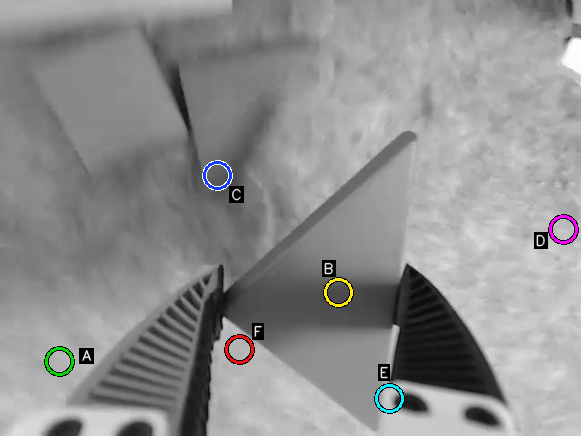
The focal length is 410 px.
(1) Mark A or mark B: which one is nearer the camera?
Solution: mark B
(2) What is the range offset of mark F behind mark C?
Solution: 2.7 cm
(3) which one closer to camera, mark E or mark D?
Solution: mark E
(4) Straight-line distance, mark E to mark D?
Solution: 15.3 cm
